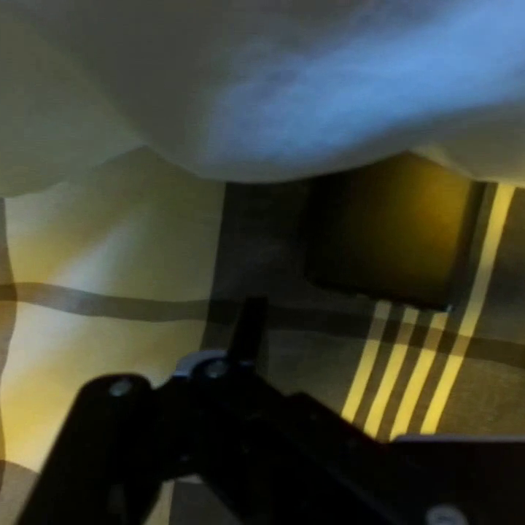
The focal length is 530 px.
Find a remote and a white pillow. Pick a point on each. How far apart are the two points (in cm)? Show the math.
Remote: at (395, 233), depth ≈ 16.3 cm
White pillow: at (275, 95), depth ≈ 9.7 cm
Difference in the image plane ≈ 3.9 cm
Depth difference = 16.3 − 9.7 = 6.6 cm
Total distance = √(difference in the image plane² + depth difference²) = √(3.9² + 6.6²) = 7.7 cm
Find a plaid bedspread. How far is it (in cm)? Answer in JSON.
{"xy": [92, 350], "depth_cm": 20.1}
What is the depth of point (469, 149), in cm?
10.6
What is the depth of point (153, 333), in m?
0.197
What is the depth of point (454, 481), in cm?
8.6
